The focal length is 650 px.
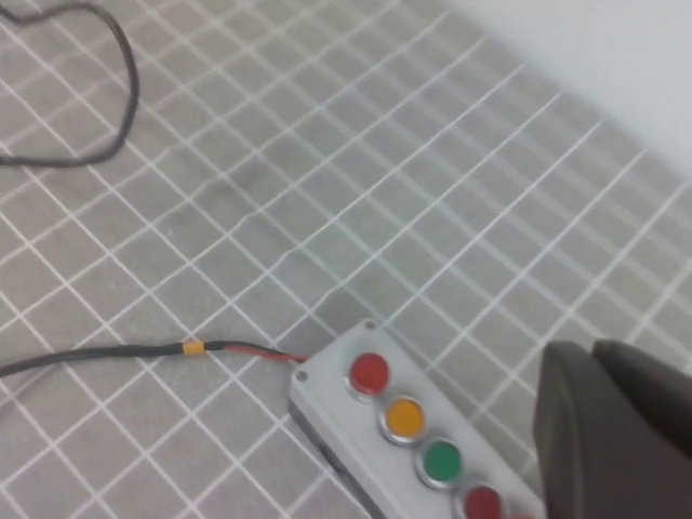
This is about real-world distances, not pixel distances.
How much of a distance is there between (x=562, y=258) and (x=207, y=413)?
309 mm

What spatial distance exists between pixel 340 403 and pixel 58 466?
0.608 ft

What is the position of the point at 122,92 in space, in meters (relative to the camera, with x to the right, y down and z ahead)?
(-0.189, -0.154, 0.579)

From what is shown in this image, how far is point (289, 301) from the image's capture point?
49.4cm

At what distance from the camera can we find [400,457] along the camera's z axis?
0.39 m

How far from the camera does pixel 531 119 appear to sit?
2.005ft

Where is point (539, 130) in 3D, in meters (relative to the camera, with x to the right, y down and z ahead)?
(0.186, -0.126, 0.605)

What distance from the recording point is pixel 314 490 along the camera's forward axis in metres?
0.43

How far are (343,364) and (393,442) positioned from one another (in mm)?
57

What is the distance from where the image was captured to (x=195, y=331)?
47.5cm

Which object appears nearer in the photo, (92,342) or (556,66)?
(92,342)

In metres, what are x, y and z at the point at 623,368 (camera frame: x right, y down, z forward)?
(0.044, 0.015, 0.101)

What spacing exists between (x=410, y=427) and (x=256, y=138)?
0.966 feet

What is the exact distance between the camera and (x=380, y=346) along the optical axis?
42.4 centimetres

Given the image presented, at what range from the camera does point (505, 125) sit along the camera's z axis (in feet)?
1.98

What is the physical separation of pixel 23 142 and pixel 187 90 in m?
0.14

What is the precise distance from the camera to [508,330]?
1.646 feet

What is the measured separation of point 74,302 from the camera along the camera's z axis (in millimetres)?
477

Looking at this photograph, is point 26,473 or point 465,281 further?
point 465,281

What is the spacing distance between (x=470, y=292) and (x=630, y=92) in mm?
246

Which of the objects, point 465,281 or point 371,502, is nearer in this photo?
point 371,502
